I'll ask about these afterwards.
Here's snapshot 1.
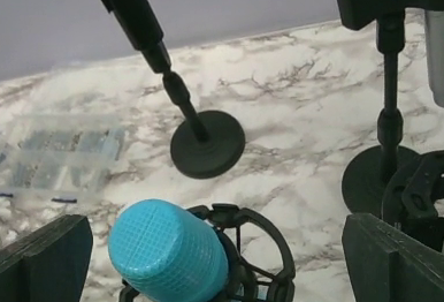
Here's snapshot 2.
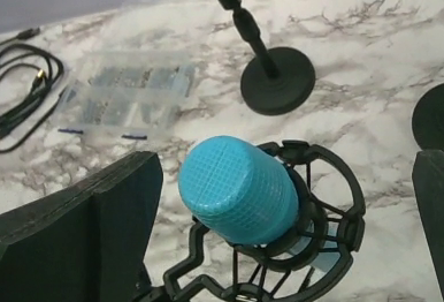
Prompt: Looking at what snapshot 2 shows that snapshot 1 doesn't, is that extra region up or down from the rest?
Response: down

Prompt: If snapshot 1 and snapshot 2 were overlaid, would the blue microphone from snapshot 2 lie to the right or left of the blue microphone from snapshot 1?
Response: right

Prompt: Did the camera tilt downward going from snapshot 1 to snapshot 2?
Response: yes

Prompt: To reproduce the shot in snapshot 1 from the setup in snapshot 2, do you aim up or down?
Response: up

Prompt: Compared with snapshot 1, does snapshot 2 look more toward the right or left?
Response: left

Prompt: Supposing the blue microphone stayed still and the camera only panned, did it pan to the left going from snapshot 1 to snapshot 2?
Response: yes

